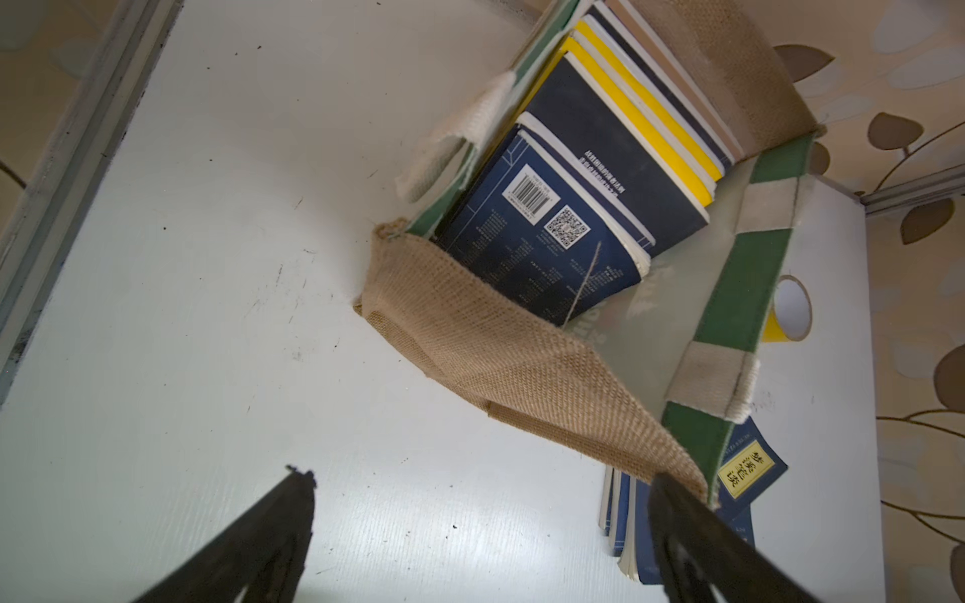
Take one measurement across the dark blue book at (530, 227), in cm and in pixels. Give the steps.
Real size ~ 13.3 cm
Endpoints: (476, 184), (613, 293)
Size in pixels = sqrt((613 - 476)**2 + (293 - 184)**2) = 175 px
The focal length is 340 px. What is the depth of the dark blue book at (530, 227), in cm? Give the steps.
Depth = focal length * real size / size in pixels = 340 * 13.3 / 175 = 25.8 cm
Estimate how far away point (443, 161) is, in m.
0.15
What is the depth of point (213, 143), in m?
0.32
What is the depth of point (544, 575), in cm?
35.9
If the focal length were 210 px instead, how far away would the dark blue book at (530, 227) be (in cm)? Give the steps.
Depth = focal length * real size / size in pixels = 210 * 13.3 / 175 = 16.0 cm
